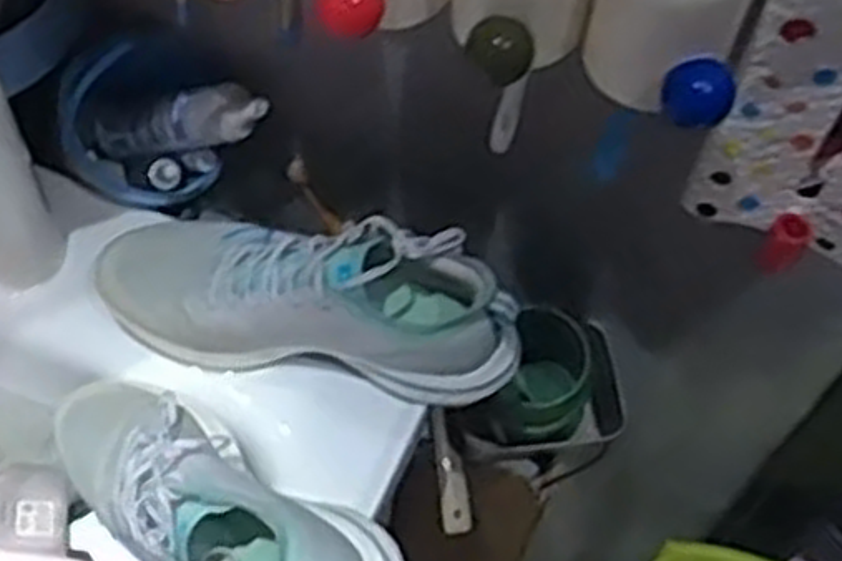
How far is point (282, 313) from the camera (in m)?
0.748
